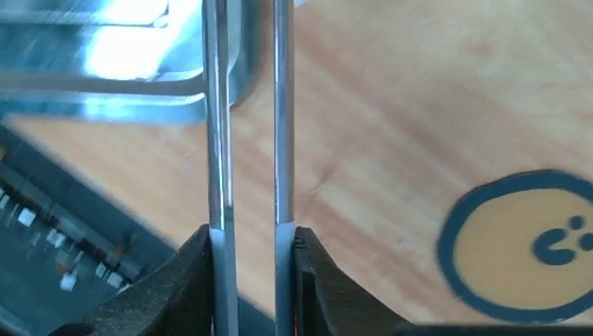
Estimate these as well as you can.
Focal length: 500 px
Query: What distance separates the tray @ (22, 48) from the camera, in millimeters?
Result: roughly 237 millimeters
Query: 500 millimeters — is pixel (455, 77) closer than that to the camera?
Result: yes
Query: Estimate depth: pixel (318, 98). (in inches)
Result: roughly 9.3 inches
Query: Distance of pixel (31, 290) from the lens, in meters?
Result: roughly 0.277 meters
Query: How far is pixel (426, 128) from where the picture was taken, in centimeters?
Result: roughly 23.7 centimeters
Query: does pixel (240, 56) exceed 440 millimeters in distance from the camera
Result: no
